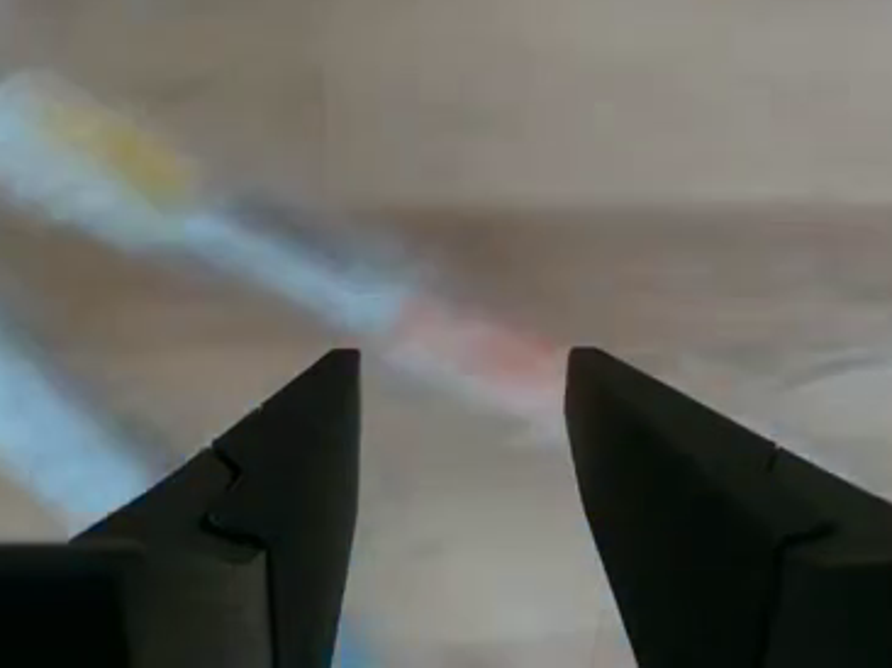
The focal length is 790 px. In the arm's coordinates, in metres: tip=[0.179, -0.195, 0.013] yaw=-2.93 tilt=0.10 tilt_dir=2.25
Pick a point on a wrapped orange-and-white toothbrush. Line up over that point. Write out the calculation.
Wrapped orange-and-white toothbrush: at (249, 247)
Where the gripper would land: (439, 282)
Error right in the picture ≈ -0.031 m
Error up in the picture ≈ 0.009 m
Picture right, in the arm's axes = (cos(yaw), sin(yaw)) = (cos(-2.93), sin(-2.93)) = (-0.978, -0.210)
Picture up, in the arm's axes = (-sin(yaw), cos(yaw)) = (0.210, -0.978)
Move = error right × picture right + error up × picture up = -0.031 × (-0.978, -0.210) + 0.009 × (0.210, -0.978) = (0.032, -0.002) m
Goal = tip + move = (0.179, -0.195) + (0.032, -0.002) = (0.211, -0.197) m
Distance to move = √(0.032² + (-0.002)²) = 0.032 m
Lined up before moving (within 0.02 m)? 0.032 ≥ 0.02, so no
